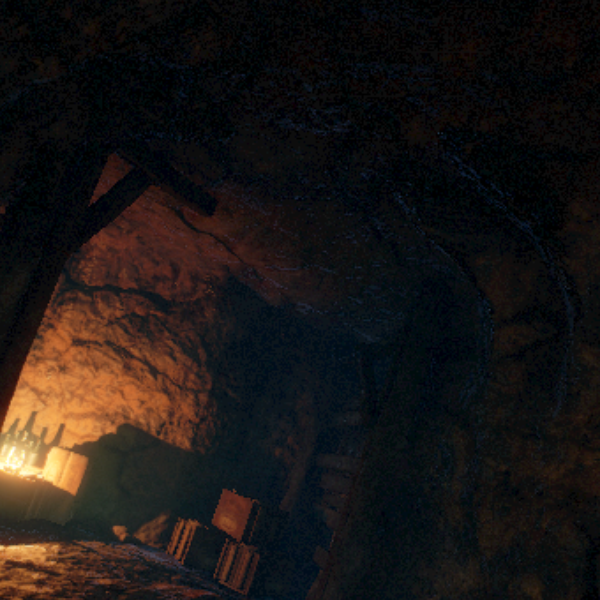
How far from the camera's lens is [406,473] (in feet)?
22.8

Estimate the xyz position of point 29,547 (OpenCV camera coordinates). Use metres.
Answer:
(-3.15, 2.86, 6.06)

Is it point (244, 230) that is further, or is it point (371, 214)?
point (244, 230)

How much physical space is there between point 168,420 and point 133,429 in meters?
0.62

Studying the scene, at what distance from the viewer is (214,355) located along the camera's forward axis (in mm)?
9655

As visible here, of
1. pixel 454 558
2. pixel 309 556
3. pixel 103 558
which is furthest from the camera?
pixel 309 556

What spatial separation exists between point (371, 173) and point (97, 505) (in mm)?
6862

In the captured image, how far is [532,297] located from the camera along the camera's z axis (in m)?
5.07

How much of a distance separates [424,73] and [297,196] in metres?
2.33

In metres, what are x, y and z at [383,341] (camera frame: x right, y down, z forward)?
(1.15, 0.60, 7.85)

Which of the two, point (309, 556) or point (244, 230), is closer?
point (244, 230)

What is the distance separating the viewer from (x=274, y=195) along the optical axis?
619 cm

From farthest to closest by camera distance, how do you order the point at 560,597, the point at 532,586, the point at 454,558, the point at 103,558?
the point at 103,558
the point at 454,558
the point at 532,586
the point at 560,597

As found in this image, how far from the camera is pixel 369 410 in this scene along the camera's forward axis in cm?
678

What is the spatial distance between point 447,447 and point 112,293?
19.7 feet

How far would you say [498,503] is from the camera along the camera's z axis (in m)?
4.75

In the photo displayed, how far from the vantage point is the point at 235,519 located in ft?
26.1

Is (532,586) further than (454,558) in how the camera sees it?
No

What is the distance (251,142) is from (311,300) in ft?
12.5

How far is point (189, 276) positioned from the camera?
9.54 m

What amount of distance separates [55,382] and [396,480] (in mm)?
5784

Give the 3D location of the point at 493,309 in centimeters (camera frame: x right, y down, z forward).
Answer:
(176, 11, 529)

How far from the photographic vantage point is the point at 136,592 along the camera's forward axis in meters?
5.45
